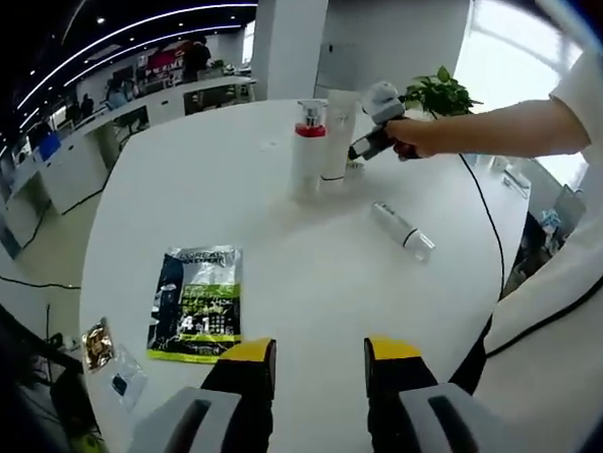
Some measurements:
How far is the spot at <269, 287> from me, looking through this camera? The estimated depth of the spot at <269, 287> from the camera is 25 cm.
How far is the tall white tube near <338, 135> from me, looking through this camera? The estimated depth of the tall white tube near <338, 135> from the camera is 32 cm.
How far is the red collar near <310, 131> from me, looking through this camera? The estimated depth of the red collar near <310, 131> from the camera is 28 cm.
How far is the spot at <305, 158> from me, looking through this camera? The estimated depth of the spot at <305, 158> from the camera is 31 cm.
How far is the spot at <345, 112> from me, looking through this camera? The estimated depth of the spot at <345, 112> from the camera is 29 cm.
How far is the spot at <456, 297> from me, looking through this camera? The estimated depth of the spot at <456, 297> from the camera is 24 cm.
